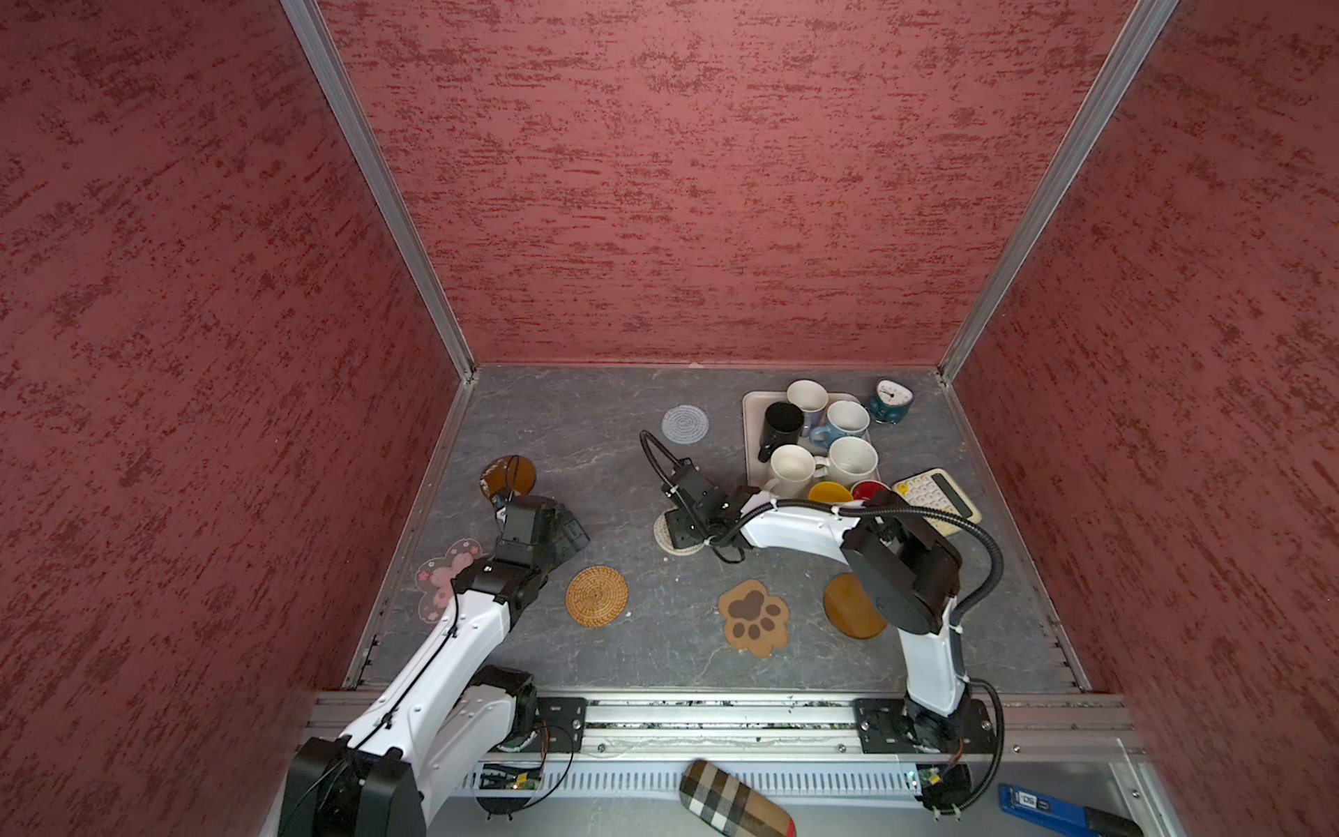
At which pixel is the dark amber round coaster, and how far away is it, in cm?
(499, 473), 105.7 cm
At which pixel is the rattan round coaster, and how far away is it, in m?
(595, 596), 0.886 m
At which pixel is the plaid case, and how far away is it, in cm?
(711, 792), 67.8 cm
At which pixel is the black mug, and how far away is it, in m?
(785, 423), 1.050 m
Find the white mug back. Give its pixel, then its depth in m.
(807, 393), 1.096 m
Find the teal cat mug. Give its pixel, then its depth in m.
(891, 400), 1.120 m
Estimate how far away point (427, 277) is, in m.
1.053
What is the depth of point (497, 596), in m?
0.572
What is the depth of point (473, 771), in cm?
72.8
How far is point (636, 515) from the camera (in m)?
0.989
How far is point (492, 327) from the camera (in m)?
1.190
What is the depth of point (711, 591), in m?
0.890
